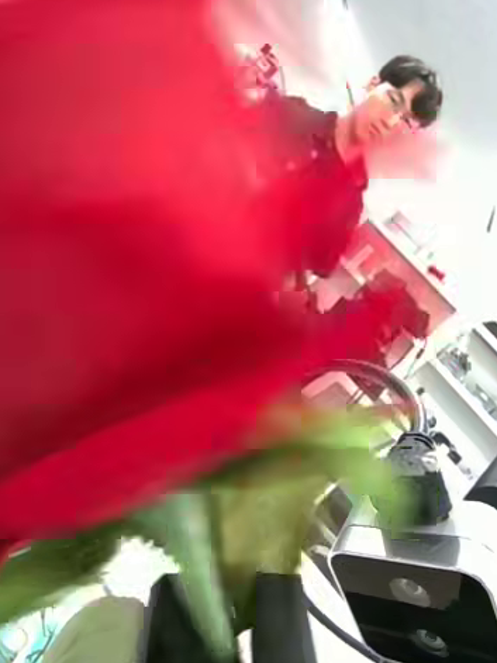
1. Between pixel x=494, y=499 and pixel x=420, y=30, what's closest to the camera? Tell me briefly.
pixel x=494, y=499
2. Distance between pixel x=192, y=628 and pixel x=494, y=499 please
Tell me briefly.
Just about 21.1 cm.
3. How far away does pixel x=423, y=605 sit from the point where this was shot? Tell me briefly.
The depth is 14.6 cm.
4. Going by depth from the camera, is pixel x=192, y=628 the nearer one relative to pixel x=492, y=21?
yes
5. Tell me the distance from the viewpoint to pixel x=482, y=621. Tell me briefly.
Estimated at 13.8 cm.
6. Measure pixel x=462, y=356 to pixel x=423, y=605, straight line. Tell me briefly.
I'd say 504.3 cm.
